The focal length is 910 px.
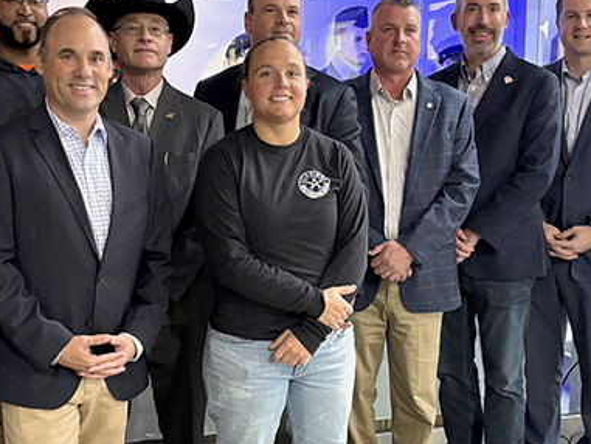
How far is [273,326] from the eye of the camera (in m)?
2.67

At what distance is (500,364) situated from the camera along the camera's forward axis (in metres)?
3.45

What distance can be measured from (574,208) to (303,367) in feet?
4.81

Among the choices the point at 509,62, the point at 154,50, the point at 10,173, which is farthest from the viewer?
the point at 509,62

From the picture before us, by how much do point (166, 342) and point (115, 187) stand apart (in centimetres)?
74

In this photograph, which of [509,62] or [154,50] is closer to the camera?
[154,50]

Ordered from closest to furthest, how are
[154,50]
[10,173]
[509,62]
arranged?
[10,173]
[154,50]
[509,62]

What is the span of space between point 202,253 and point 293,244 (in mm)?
446

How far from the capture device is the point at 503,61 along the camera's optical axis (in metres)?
3.48

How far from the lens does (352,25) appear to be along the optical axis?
4118 mm

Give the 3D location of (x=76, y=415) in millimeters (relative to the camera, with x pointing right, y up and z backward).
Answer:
(-597, -527, -2471)

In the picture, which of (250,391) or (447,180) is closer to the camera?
(250,391)

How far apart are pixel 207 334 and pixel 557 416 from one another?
1690 millimetres

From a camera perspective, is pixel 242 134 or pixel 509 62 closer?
pixel 242 134

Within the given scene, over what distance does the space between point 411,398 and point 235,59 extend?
65.6 inches

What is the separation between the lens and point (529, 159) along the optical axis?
339 cm

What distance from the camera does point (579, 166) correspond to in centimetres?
359

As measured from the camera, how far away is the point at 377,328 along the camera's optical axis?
3267 millimetres

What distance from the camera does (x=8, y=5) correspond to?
10.0 feet

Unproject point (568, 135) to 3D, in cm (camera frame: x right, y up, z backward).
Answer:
(108, 34, -361)

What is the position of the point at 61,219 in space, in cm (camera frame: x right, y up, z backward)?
(-62, 0, -241)

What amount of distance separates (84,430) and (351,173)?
42.4 inches

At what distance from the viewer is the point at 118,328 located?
254 centimetres
